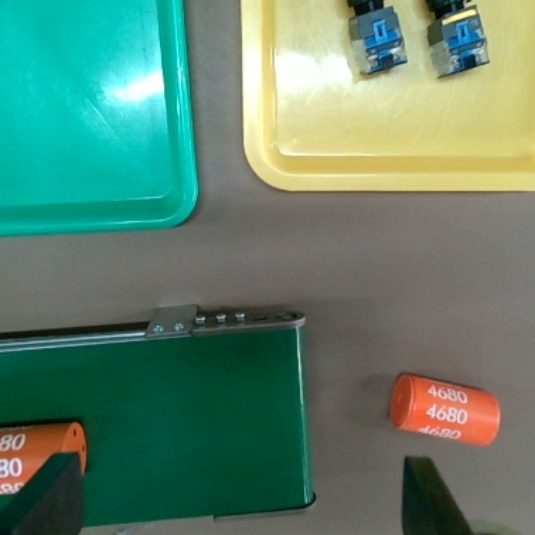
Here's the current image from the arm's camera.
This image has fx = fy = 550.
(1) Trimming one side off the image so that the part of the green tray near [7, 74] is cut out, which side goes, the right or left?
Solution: left
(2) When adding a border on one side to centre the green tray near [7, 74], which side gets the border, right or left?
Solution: left
